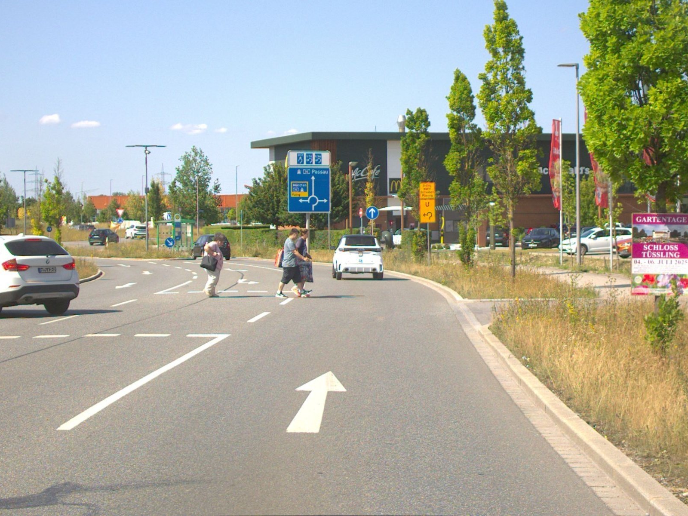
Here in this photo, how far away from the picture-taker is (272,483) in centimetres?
894

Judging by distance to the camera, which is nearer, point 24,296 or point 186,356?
point 186,356

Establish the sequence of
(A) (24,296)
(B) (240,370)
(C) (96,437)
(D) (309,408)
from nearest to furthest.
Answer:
(C) (96,437), (D) (309,408), (B) (240,370), (A) (24,296)

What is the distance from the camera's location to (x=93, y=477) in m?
9.00

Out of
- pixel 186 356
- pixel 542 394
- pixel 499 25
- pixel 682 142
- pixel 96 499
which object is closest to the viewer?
pixel 96 499

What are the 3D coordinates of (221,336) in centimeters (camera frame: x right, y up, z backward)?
(-176, -112, -2122)

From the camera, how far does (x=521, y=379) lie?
15.4m

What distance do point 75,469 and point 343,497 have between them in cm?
196

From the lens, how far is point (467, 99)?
47014mm

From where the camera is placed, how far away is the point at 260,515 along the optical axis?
794 cm

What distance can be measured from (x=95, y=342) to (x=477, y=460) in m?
11.2

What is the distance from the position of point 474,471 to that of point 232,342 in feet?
36.0

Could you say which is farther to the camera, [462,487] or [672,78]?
[672,78]

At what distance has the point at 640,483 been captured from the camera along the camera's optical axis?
8.45m

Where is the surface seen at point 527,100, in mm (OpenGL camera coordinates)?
(4447, 3794, -35801)

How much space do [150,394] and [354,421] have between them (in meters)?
2.53

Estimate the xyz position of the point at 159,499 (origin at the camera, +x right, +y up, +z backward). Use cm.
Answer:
(-104, -136, -834)

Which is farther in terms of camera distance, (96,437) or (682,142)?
(682,142)

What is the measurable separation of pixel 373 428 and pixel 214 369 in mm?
5060

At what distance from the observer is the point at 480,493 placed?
28.5ft

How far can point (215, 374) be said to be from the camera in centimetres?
1566

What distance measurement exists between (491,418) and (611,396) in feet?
3.28

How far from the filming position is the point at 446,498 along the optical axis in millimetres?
8423
